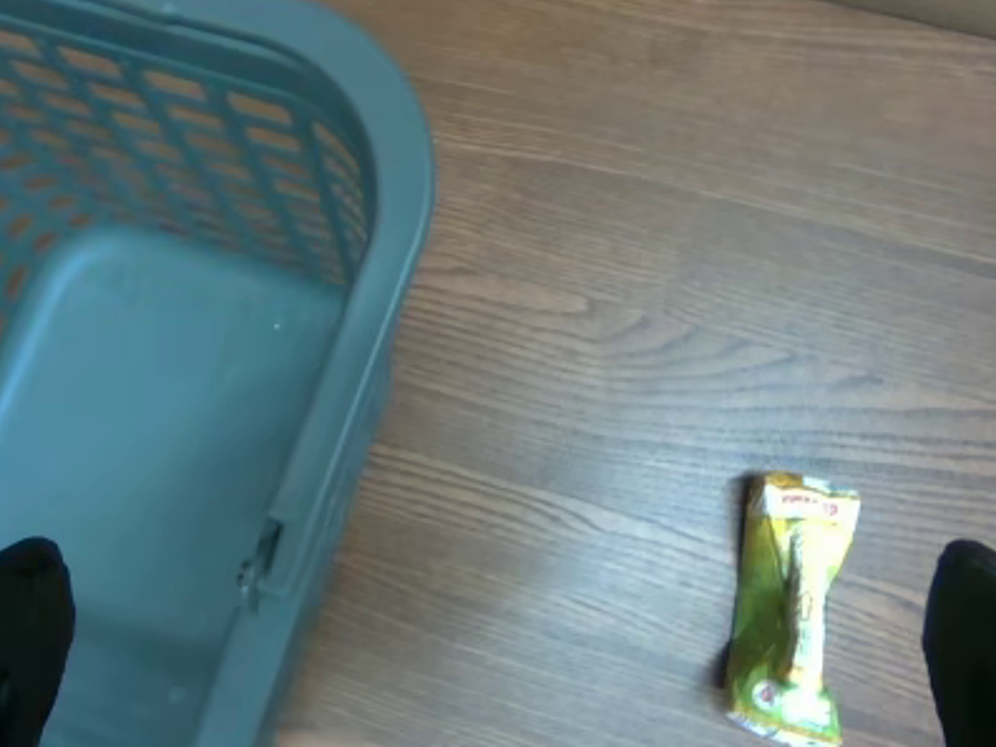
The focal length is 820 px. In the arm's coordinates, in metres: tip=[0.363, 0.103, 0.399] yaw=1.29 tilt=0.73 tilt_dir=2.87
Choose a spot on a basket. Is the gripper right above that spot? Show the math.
Basket: at (54, 159)
Spot straight below the gripper: (483, 538)
Error right in the picture ≈ -0.225 m
Error up in the picture ≈ 0.188 m
Picture right, in the arm's axes = (cos(yaw), sin(yaw)) = (cos(1.29), sin(1.29)) = (0.277, 0.961)
Picture up, in the arm's axes = (-sin(yaw), cos(yaw)) = (-0.961, 0.277)
Move = error right × picture right + error up × picture up = -0.225 × (0.277, 0.961) + 0.188 × (-0.961, 0.277) = (-0.243, -0.164) m
Goal = tip + move = (0.363, 0.103) + (-0.243, -0.164) = (0.120, -0.061) m
Distance to move = √((-0.243)² + (-0.164)²) = 0.293 m
Lined up (within 0.02 m)? 0.293 ≥ 0.02, so no
